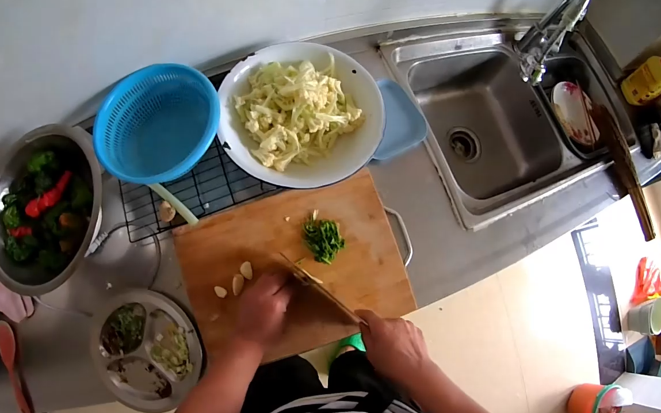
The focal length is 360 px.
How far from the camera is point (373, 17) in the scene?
64.5 centimetres

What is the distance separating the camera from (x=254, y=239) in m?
0.555

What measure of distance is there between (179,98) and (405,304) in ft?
1.797

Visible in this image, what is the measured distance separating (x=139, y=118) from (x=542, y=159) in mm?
975

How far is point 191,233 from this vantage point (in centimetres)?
55.5

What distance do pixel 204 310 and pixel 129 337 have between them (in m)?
0.155

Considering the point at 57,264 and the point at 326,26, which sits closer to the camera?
the point at 57,264

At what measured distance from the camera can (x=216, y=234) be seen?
55.6 cm

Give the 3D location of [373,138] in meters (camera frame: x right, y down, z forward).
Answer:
(0.071, -0.111, 0.570)

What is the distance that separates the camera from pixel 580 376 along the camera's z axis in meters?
1.586

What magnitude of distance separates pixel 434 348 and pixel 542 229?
2.822ft

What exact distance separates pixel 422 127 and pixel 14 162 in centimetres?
76.1

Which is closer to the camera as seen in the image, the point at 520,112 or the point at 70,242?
the point at 70,242

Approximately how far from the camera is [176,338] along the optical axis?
1.713 feet

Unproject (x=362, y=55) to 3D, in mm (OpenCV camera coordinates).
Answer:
(74, -324, 709)

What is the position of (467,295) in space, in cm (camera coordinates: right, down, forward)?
(58.6, 36.5, 138.2)

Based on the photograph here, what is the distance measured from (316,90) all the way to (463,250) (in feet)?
1.253

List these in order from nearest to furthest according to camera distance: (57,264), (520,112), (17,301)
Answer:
(57,264)
(17,301)
(520,112)

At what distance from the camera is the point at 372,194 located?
60.4 cm

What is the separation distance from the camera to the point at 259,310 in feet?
1.511

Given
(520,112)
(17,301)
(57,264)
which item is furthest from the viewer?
(520,112)

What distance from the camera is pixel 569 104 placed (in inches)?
34.80
